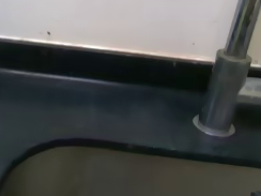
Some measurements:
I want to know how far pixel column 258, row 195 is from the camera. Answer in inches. It's about 3.9in away.
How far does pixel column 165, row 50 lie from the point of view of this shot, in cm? Its depth is about 49.8cm.
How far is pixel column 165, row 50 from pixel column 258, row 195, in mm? About 409mm.
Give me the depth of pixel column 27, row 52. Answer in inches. 18.9in.
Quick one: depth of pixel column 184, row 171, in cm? Roughly 39.5cm.
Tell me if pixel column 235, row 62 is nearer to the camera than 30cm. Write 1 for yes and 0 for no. 0
